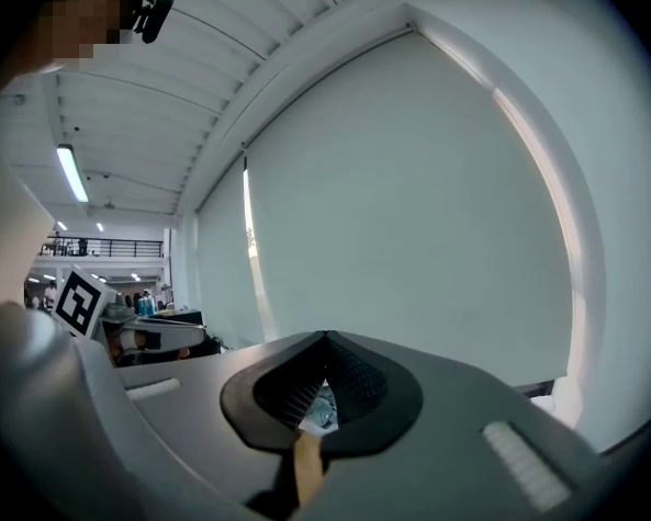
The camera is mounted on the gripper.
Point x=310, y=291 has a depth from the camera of 94 centimeters.
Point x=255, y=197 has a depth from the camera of 127 centimeters.
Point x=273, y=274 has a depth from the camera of 113 centimeters.
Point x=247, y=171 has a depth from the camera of 136 centimeters.
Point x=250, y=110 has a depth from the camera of 103 centimeters.
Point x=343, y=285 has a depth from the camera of 81 centimeters.
